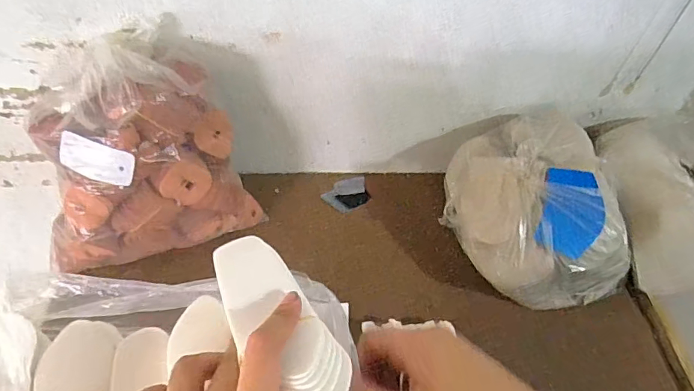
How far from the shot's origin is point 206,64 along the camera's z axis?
2.376 ft

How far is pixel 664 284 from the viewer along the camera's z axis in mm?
829

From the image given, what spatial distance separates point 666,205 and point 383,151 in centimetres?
49.5

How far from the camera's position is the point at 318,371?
0.848 ft

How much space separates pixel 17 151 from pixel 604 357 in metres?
1.11

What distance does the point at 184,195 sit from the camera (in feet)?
2.26

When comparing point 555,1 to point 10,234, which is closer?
point 555,1

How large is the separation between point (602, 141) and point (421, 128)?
1.097 ft

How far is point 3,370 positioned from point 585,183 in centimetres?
75.8

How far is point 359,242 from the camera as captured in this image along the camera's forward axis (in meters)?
0.93

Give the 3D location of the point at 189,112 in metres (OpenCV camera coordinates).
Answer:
(-0.228, -0.119, 0.664)

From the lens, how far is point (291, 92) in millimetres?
808

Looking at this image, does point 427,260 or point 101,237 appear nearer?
point 101,237

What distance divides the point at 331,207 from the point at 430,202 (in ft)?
0.66

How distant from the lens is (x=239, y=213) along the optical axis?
31.57 inches

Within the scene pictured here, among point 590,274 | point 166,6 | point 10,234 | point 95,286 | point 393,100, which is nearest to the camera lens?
point 95,286

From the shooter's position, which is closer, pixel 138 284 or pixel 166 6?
pixel 138 284

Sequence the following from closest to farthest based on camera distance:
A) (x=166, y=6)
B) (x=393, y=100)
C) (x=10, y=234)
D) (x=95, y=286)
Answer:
1. (x=95, y=286)
2. (x=166, y=6)
3. (x=393, y=100)
4. (x=10, y=234)

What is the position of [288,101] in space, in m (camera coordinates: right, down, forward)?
(-0.104, -0.167, 0.817)

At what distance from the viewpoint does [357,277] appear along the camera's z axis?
927mm

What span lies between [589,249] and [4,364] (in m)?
0.71

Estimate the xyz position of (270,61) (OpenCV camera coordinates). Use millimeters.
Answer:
(-124, -220, 751)

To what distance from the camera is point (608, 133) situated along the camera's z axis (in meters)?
0.84
